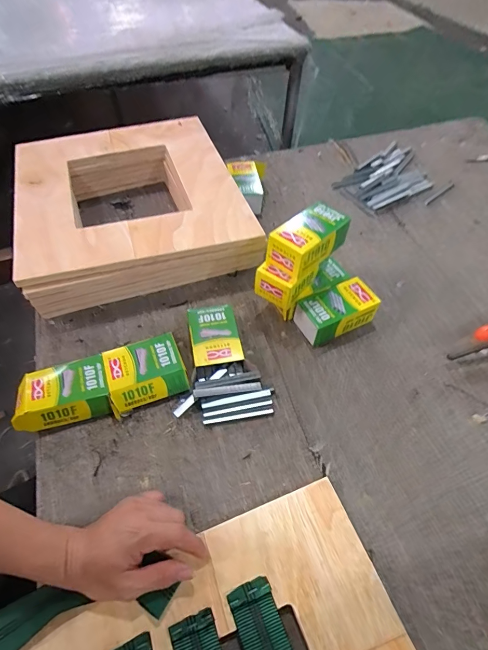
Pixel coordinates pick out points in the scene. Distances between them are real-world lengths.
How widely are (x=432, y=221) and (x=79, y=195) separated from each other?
0.767 meters

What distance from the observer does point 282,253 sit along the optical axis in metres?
0.548

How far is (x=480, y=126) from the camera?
1.033m

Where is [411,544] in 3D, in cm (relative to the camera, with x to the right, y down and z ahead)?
(19.8, 26.3, 43.8)

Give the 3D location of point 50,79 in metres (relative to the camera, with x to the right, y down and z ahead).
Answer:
(-0.533, -0.674, 1.009)

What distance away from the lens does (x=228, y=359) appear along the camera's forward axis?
1.794 feet

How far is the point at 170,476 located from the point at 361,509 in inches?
9.64

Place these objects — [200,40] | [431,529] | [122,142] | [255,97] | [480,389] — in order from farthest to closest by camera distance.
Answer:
[255,97], [200,40], [122,142], [480,389], [431,529]

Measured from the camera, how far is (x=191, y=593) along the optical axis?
38.2 cm

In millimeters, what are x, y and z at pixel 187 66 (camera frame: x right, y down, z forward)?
(-165, -744, 1082)

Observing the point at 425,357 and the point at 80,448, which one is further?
the point at 425,357

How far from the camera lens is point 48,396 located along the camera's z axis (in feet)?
1.626

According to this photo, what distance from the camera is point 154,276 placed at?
625 mm

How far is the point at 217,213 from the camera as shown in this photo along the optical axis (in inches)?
25.94

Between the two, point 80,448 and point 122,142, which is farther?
point 122,142

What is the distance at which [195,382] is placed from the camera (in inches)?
20.78

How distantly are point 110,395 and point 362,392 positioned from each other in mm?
369

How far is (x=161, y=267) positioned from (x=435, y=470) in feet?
1.642

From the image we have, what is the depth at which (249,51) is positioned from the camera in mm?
1117

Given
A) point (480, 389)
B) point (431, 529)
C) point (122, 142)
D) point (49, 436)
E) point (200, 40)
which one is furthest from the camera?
point (200, 40)

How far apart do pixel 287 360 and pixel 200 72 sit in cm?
100.6

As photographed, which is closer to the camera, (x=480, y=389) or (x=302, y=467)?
(x=302, y=467)

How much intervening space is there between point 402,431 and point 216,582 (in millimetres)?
313
